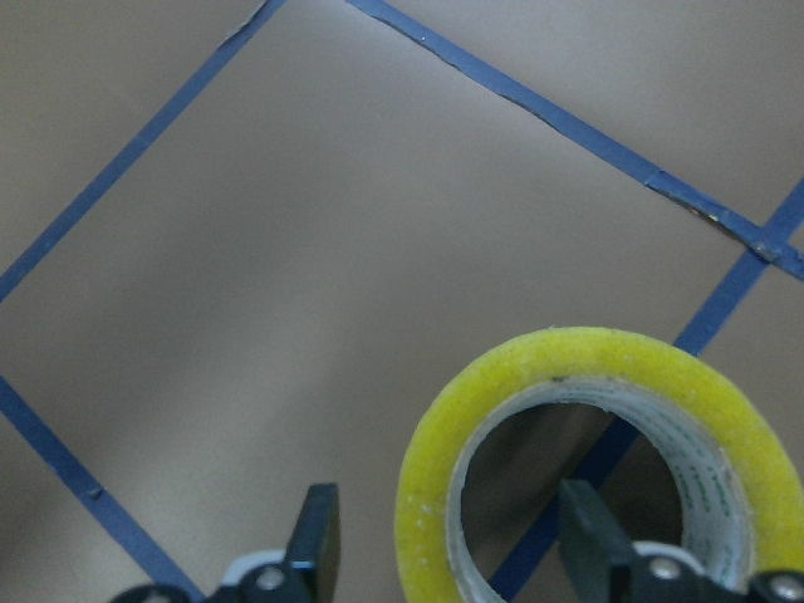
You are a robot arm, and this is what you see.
What would it take, sideways and vertically, for the arm to point at the tape at (741,495)? Answer: right by 8.1 cm, up by 0.5 cm
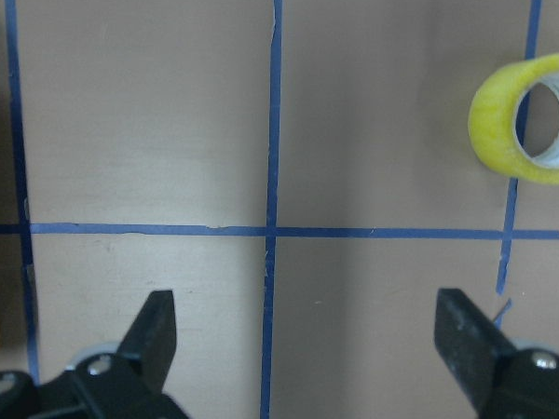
What would it take, sideways and vertically, for the arm to point at the tape? Answer: right by 18.0 cm, up by 7.5 cm
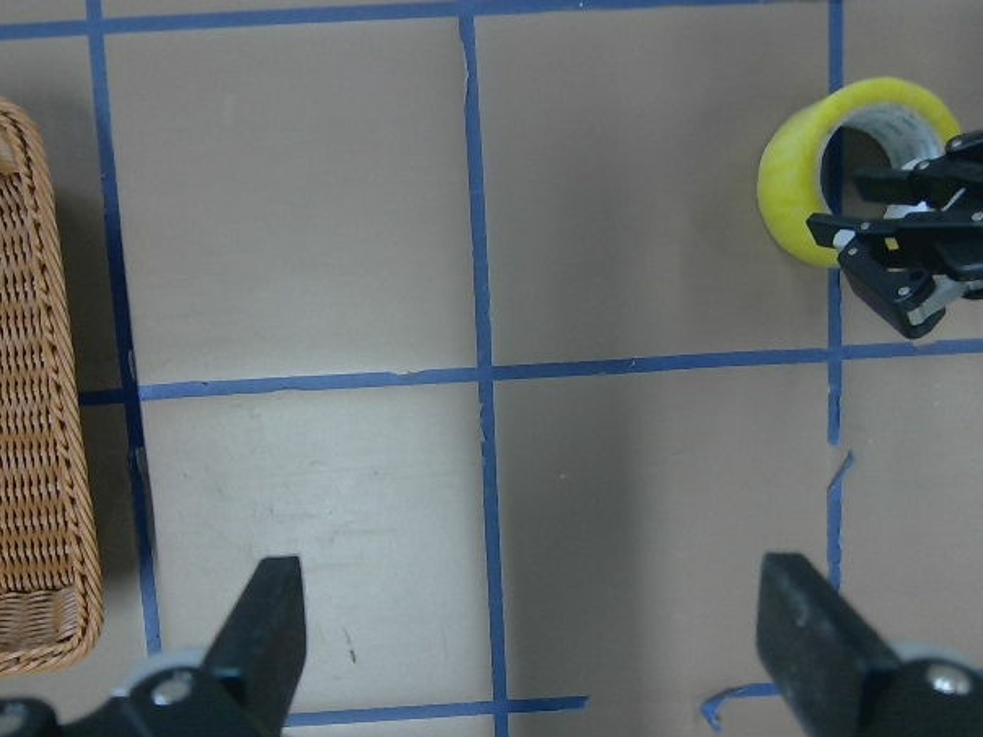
What would it take, sideways and vertically, for the arm to point at the tape? Answer: right by 24.2 cm, up by 13.9 cm
